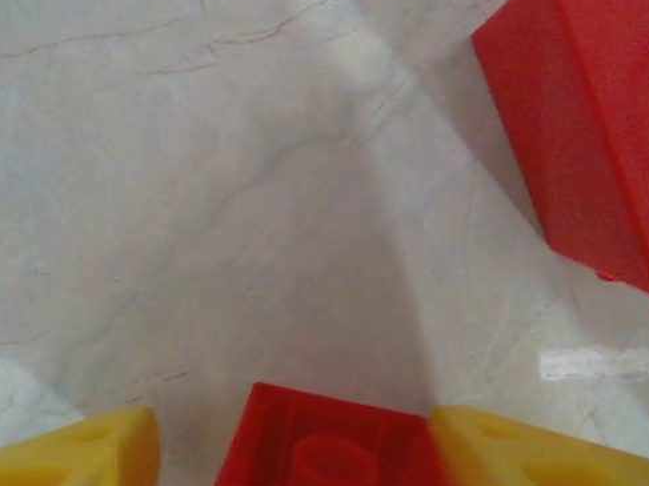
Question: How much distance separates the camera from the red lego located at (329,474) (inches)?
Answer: 3.0 inches

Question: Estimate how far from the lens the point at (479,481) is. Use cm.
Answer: 7.2 centimeters

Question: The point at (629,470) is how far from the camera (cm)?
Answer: 6.9 centimeters

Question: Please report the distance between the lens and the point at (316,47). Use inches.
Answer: 3.4 inches

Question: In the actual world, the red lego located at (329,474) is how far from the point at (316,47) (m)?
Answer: 0.066 meters

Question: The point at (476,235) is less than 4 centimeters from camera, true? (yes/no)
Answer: No

